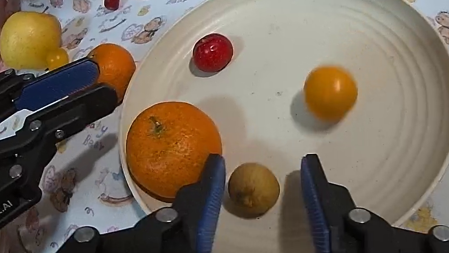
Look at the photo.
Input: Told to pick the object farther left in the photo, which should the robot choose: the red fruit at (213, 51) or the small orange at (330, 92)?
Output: the red fruit
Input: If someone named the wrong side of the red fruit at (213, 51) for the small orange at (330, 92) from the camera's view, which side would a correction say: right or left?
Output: right
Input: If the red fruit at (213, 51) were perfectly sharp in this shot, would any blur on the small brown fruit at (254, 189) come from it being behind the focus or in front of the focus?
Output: in front of the focus
